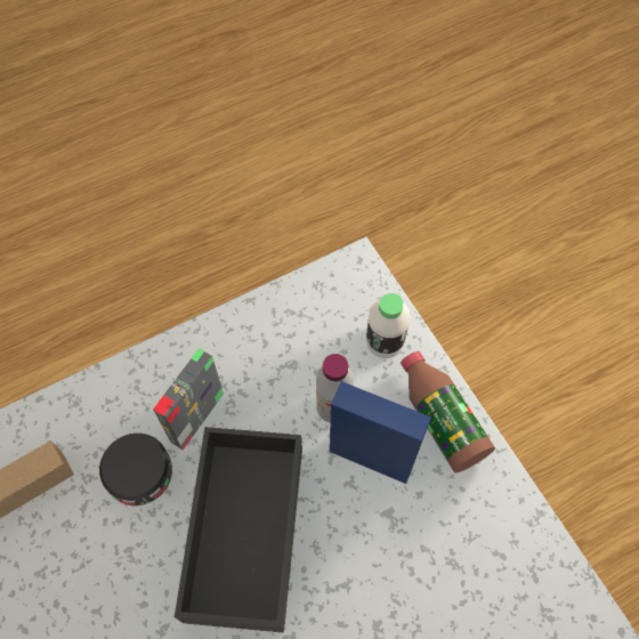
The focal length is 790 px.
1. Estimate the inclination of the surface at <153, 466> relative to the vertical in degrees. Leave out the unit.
90
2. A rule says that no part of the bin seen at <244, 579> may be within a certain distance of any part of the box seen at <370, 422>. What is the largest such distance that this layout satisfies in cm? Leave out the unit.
3.4
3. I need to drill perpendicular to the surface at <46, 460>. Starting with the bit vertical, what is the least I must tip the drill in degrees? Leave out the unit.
0
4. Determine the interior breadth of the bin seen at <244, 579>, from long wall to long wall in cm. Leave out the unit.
10.5
